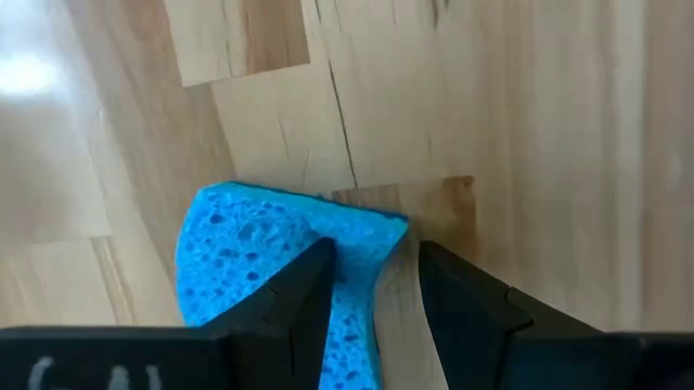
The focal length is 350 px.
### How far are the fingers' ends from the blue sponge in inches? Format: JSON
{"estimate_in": 1.6}

